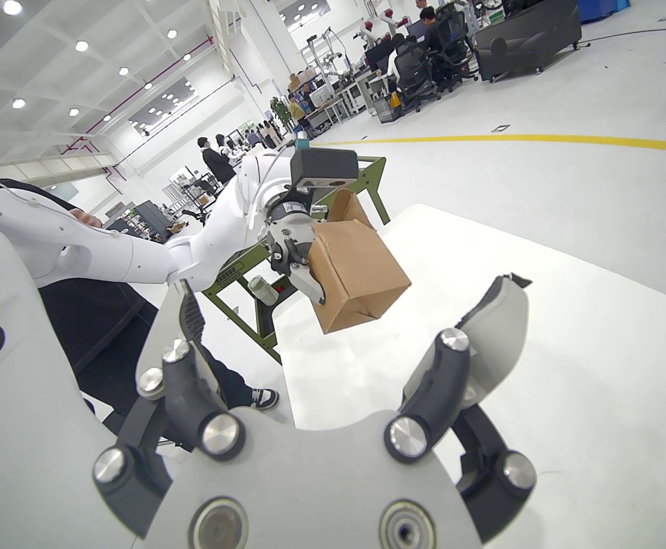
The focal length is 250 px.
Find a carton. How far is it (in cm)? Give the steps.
Position in the image: (353, 272)
Endpoints: (314, 223), (375, 319)
Size in the image = sqrt((375 - 314)**2 + (319 - 223)**2) = 114 px
Actual size ~ 12.6 cm
Depth = focal length * actual size / size in the image = 250 * 12.6 / 114 = 27.6 cm
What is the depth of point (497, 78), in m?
3.14
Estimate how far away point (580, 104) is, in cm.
174.4
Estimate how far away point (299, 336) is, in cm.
66.0
